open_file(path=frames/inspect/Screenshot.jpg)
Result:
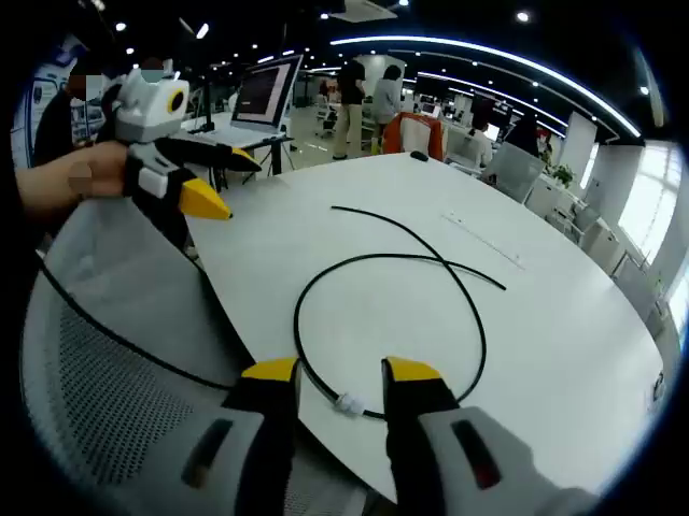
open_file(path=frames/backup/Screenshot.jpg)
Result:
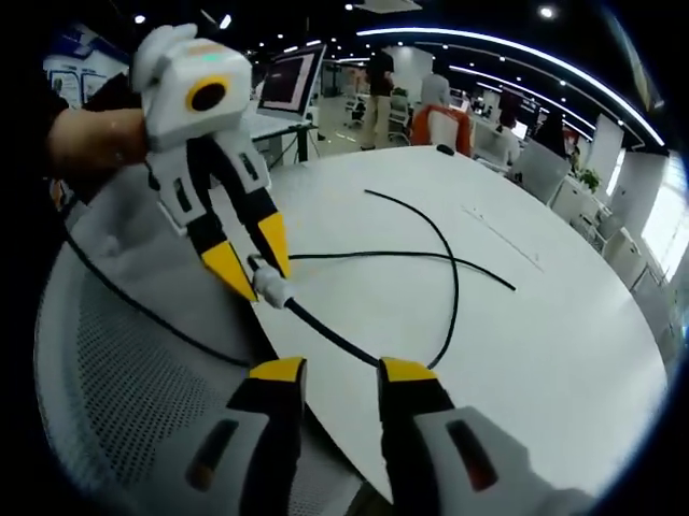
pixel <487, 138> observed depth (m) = 1.78
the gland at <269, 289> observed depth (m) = 0.14
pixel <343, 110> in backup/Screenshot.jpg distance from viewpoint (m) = 4.55
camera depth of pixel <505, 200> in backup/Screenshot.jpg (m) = 0.66
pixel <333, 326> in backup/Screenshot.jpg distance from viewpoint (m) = 0.30
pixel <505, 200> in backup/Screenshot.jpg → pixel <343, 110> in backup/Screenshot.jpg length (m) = 5.17
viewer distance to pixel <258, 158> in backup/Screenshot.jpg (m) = 0.15
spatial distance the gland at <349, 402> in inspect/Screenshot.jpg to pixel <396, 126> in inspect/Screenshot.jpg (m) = 2.43
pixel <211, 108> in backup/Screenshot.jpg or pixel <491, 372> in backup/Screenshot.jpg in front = pixel <211, 108> in backup/Screenshot.jpg
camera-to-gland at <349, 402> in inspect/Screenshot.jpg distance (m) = 0.22
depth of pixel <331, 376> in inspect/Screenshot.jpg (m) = 0.25
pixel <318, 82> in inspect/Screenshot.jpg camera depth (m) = 4.44
